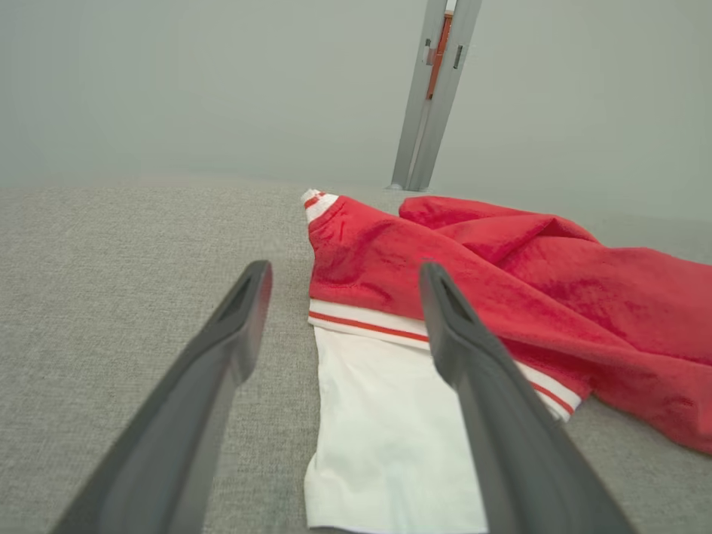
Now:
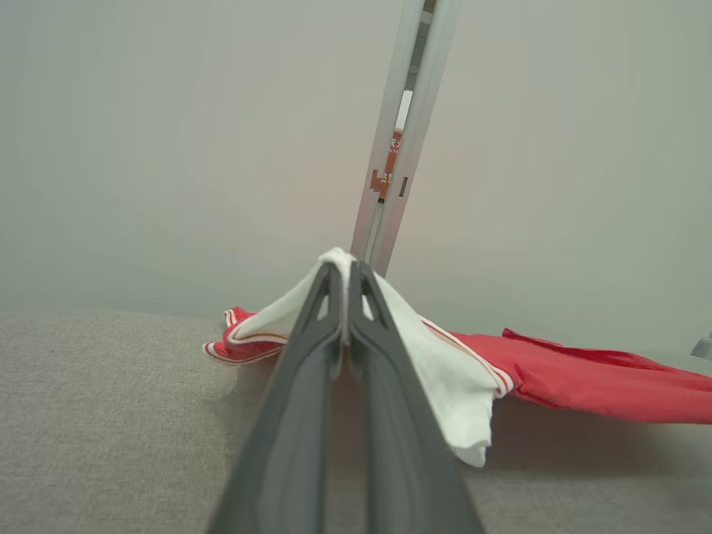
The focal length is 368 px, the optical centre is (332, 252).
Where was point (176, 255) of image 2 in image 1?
[239, 139]
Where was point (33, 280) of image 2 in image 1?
[120, 168]
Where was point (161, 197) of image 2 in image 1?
[221, 81]
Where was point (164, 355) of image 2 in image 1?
[241, 195]
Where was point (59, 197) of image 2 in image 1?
[132, 87]
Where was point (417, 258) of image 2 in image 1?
[471, 135]
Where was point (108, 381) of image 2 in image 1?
[200, 209]
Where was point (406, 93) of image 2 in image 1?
out of view
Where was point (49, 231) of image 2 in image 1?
[127, 121]
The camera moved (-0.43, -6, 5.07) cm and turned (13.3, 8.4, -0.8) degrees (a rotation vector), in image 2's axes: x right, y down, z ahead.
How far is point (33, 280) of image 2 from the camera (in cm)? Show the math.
In image 1: (120, 168)
Lens distortion: too large to triangulate
Depth ≈ 60.7 cm
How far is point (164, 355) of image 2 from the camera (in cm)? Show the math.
In image 1: (241, 195)
Lens distortion: small
Without the rotation = (241, 195) rotated by (-13.3, -8.4, 0.8) degrees = (182, 279)
Disparity in y = 279 - 355 = -76 px
Pixels from centre = 279 - 252 = 27 px
Depth = (focal length · move down - pixels from centre · move ahead) / disparity = (368 · (-6) - 27 · 5.07) / (-76) = (-2208 - 136.89) / (-76) = -2344.89 / (-76) = 30.9 cm
